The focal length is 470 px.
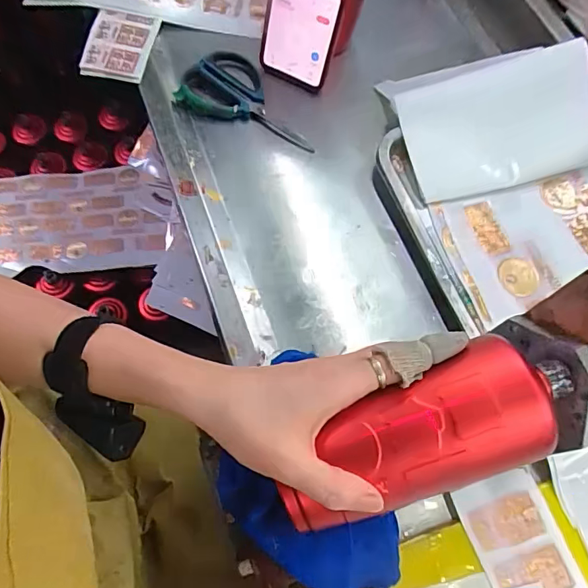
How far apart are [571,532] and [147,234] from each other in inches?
30.97

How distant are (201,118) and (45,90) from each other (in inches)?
30.24

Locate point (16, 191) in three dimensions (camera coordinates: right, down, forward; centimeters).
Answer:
(-55.2, -20.1, 92.2)

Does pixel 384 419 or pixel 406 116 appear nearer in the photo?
pixel 384 419

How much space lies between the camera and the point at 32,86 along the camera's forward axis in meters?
1.079

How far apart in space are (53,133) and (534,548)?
111.4 centimetres

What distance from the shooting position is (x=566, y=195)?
52.1cm

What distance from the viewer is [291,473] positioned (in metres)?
0.255

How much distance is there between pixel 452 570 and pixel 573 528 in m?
0.112

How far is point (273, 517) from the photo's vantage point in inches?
12.17

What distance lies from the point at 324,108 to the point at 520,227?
25.4 centimetres

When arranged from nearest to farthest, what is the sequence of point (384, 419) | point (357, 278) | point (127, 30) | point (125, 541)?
point (384, 419)
point (125, 541)
point (357, 278)
point (127, 30)

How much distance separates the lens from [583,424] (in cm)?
31.6

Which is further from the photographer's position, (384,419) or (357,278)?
(357,278)

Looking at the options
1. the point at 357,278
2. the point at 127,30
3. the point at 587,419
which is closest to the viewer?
the point at 587,419

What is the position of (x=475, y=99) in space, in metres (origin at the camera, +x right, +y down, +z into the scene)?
(0.178, -0.190, 0.492)

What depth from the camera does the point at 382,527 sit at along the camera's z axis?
322 mm

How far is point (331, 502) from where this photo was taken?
0.250 meters

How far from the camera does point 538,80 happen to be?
49.1 cm

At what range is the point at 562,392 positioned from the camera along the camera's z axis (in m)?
0.308

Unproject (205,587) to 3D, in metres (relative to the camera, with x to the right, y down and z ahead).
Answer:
(-0.080, 0.264, 0.397)

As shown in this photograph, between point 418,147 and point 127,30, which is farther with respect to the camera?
point 127,30

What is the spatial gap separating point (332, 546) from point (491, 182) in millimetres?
406
